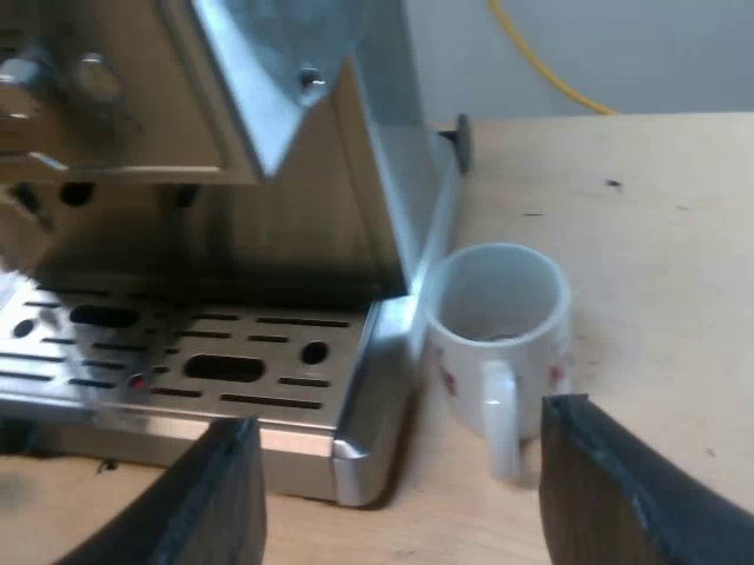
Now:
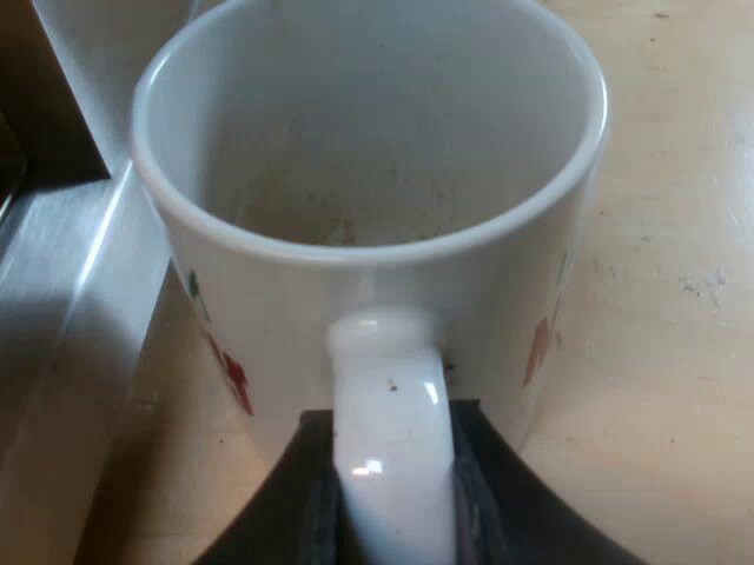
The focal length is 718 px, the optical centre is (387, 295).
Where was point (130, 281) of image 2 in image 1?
[417, 334]
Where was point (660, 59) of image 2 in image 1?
[680, 232]
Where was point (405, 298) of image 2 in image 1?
[519, 354]
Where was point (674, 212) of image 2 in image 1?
[663, 320]
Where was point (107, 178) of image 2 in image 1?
[411, 293]
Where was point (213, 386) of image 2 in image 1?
[441, 379]
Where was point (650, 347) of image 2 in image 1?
[634, 382]
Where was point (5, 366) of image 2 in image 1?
[384, 362]
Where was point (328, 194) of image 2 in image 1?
[496, 307]
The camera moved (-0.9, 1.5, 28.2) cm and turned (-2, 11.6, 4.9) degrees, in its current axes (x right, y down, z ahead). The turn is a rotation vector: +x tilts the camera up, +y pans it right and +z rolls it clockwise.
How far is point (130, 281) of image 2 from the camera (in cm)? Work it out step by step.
Match in image 1: (417, 334)
Lens distortion: small
Without the rotation = (417, 334) rotated by (2, -11.6, -4.9) degrees = (273, 313)
Parallax in x = 273 − 130 = 143 px
Pixels from centre = 273 − 387 = -114 px
Depth = (focal length × move right − pixels from centre × move ahead) / parallax = (718 × (-0.9) − (-114) × 28.2) / 143 = (-646.2 − (-3214.8)) / 143 = 2568.6 / 143 = 18.0 cm
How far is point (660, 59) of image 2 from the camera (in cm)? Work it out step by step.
Match in image 1: (680, 232)
Lens distortion: small
Without the rotation = (680, 232) rotated by (2, -11.6, -4.9) degrees = (515, 193)
Parallax in x = 515 − 660 = -145 px
Pixels from centre = 515 − 387 = 128 px
Depth = (focal length × move right − pixels from centre × move ahead) / parallax = (718 × (-0.9) − 128 × 28.2) / (-145) = (-646.2 − 3609.6) / (-145) = -4255.8 / (-145) = 29.4 cm
